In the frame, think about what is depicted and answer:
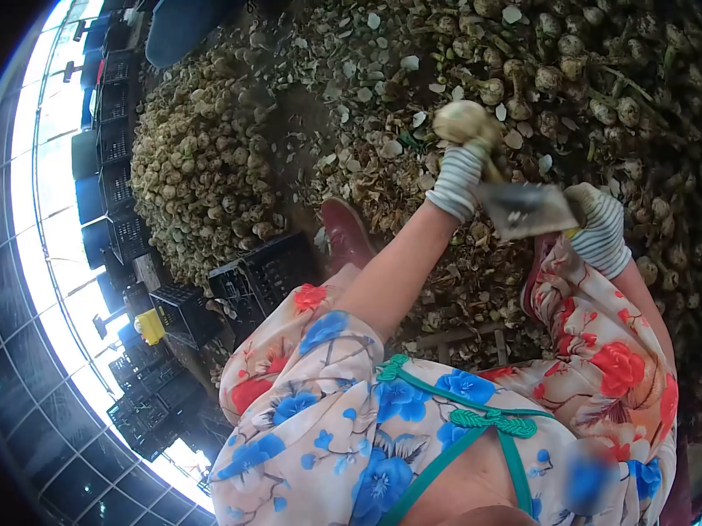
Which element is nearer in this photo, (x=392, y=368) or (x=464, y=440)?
(x=464, y=440)

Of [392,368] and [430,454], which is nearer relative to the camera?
[430,454]

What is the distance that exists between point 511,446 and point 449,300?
47.4cm

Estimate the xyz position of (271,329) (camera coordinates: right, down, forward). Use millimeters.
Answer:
(-133, 107, 422)

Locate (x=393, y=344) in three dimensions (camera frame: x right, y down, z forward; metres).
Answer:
(0.113, 0.227, 0.716)

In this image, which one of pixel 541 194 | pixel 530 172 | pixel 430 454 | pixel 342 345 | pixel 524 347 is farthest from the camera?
pixel 524 347

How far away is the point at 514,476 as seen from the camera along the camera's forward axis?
114 mm

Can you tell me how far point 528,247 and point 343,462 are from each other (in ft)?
1.696

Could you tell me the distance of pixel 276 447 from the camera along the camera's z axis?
0.487ft

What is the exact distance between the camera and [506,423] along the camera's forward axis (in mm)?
150

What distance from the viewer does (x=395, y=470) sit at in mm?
143

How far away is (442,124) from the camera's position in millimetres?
256

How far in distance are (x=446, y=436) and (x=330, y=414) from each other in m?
0.086

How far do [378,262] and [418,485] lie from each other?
23.6 centimetres

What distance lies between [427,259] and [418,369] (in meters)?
0.130

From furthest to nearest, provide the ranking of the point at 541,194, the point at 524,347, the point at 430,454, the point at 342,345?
the point at 524,347 > the point at 342,345 > the point at 541,194 > the point at 430,454

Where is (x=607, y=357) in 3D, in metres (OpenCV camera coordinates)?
(0.203, 0.078, 0.131)

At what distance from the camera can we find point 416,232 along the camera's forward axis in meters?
0.299

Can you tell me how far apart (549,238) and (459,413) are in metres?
0.401

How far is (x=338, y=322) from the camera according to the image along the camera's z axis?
0.962ft

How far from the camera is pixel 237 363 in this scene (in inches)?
14.16

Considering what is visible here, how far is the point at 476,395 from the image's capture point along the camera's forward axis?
191 mm
